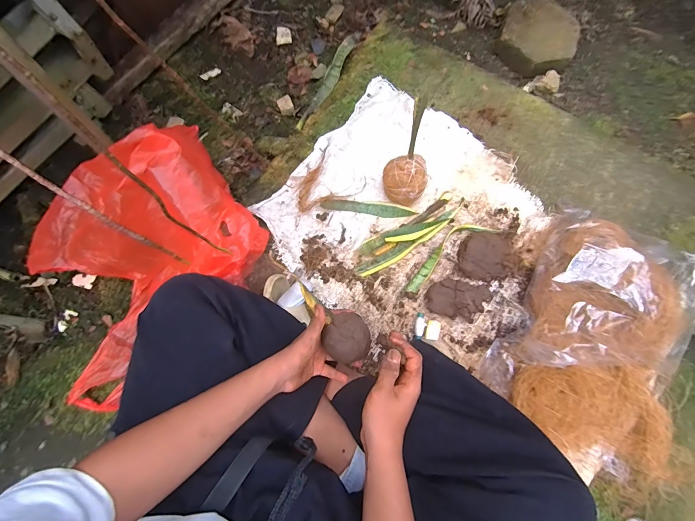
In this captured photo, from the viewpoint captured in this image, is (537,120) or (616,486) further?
(537,120)

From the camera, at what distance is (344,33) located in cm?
94.6

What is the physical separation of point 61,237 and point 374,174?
0.617m

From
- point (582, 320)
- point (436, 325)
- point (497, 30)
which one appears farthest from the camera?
point (497, 30)

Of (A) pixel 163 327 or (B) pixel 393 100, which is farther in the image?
(B) pixel 393 100

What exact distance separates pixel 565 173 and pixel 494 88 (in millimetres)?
276

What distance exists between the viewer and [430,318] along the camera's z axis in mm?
719

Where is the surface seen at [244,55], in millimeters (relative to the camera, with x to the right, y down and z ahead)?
(-272, -544, 923)

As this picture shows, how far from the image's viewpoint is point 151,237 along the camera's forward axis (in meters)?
0.636

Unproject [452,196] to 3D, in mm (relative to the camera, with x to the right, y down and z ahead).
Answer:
(235, -144, 783)

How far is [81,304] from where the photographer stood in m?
0.698

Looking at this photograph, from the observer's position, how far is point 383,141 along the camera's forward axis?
2.701ft

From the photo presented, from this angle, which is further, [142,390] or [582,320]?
[582,320]

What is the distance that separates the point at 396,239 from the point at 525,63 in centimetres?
60.1

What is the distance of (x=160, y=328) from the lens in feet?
1.523

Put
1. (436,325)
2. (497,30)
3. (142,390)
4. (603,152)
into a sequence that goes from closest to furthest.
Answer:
1. (142,390)
2. (436,325)
3. (603,152)
4. (497,30)

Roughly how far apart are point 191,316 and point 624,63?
49.89 inches

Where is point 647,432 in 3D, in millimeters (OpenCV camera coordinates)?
(503, 289, 584)

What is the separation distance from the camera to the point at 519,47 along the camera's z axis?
89.3 centimetres

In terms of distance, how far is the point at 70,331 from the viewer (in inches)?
27.14

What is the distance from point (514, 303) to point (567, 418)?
22.5cm

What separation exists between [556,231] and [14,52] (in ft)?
3.192

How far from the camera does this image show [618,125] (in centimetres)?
90.9
